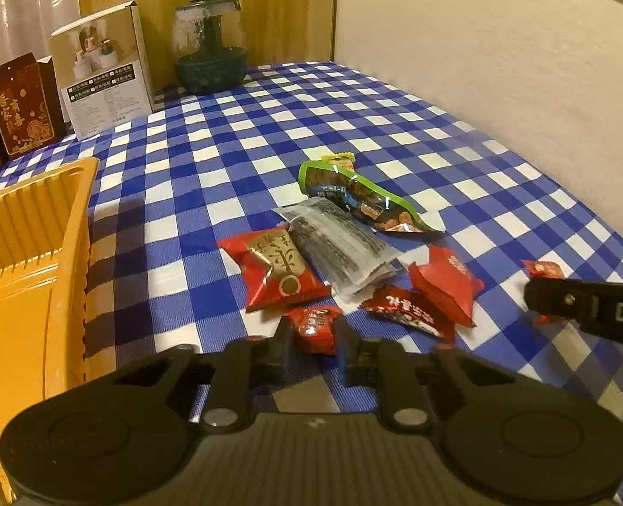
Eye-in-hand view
How far off is point (121, 148) from whoever took this picture? Use cm. Format: JSON Answer: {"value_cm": 35}
how far away is point (274, 288) from the camera in this shot
Use cm. Format: JSON Answer: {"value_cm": 18}
Depth reading at point (480, 202)? Use cm. Format: JSON Answer: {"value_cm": 27}
How far does the camera sit from point (202, 253)? Use cm. Format: JSON Answer: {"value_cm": 22}
Which lies at a shorter distance from the camera: point (193, 8) or point (340, 397)? Format: JSON Answer: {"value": "point (340, 397)"}
How far apart, point to point, are point (121, 148) and point (199, 275)? Use cm. Format: JSON Answer: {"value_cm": 27}
